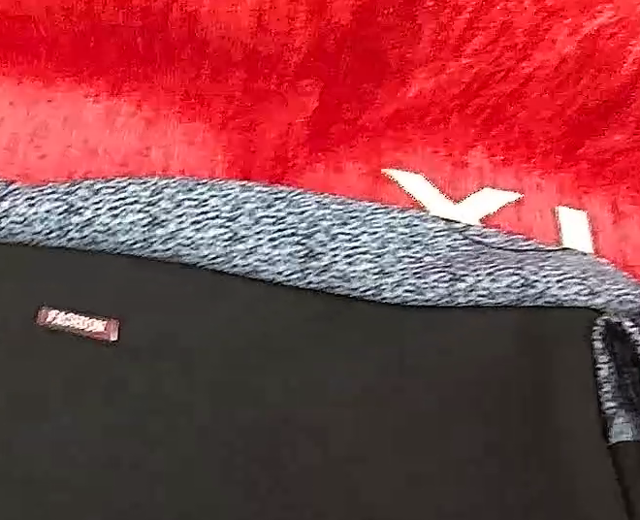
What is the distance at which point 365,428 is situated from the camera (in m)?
0.187

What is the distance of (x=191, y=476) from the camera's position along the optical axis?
0.543 ft

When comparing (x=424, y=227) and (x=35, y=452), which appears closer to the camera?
(x=35, y=452)

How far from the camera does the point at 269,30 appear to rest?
0.226 meters

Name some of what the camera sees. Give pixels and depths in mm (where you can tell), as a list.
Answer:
- black pants (242,492): 166 mm
- small label (78,324): 186 mm
- blue-grey patterned band (204,220)

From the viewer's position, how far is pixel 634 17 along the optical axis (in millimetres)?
205

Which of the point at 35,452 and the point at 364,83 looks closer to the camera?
the point at 35,452

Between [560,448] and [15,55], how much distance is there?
266 mm

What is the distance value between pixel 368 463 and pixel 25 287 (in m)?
0.129

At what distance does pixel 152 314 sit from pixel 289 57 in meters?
0.118

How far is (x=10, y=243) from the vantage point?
19.6 cm

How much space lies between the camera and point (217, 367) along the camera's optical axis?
0.191 meters

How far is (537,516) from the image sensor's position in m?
0.174

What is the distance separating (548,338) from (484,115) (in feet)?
0.327

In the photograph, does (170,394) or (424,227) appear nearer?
(170,394)

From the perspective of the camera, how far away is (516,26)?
217 mm

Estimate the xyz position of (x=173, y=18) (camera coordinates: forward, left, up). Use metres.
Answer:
(0.221, 0.053, 0.099)

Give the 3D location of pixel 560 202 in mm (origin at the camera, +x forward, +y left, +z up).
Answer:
(281, -118, 34)
